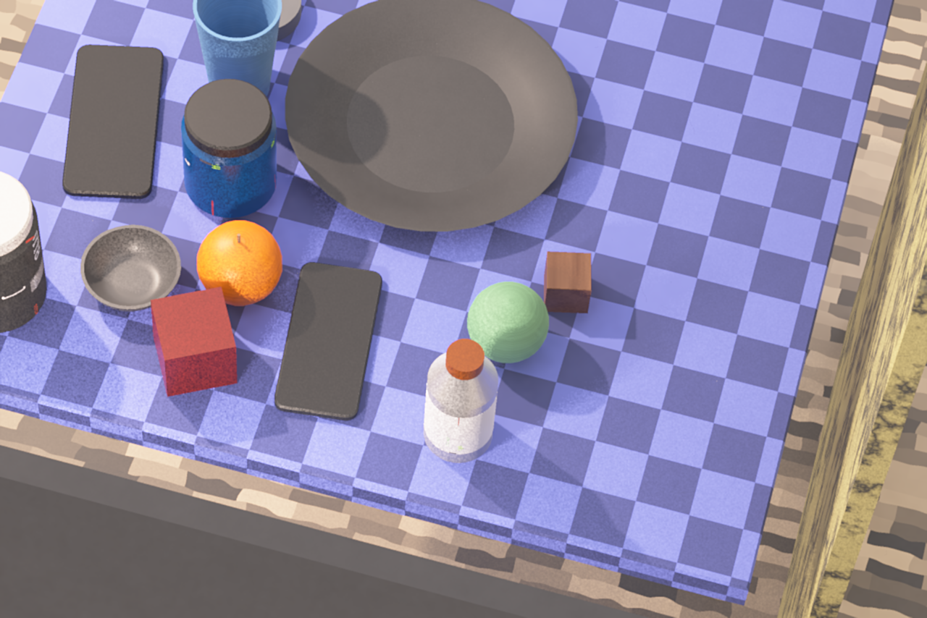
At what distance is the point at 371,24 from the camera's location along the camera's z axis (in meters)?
2.579

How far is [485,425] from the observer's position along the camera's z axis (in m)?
2.336

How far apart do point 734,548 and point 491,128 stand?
0.444 m

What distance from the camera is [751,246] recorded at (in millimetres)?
2496

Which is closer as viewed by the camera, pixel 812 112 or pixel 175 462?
pixel 812 112

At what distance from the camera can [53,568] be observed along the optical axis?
1.803 metres

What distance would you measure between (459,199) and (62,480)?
83.5 cm

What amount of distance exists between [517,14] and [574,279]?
1.005 feet

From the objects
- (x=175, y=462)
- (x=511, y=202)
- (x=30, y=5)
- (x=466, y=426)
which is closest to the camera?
(x=466, y=426)

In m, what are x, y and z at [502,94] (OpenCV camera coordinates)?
(0.034, -0.187, 2.563)

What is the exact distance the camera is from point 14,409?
240.5 centimetres

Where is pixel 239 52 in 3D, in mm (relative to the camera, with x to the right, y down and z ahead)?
(-187, -214, 2461)

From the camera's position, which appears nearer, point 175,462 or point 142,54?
point 142,54

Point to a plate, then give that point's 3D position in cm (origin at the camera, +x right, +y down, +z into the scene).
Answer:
(431, 113), at (-2.8, -16.9, 254.8)

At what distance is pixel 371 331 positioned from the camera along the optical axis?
242.5 cm

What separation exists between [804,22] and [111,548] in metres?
1.084

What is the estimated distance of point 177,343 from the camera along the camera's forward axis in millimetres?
2352

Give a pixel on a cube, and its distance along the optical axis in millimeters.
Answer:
[194,341], 2353 millimeters

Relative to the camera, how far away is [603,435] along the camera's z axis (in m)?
2.392
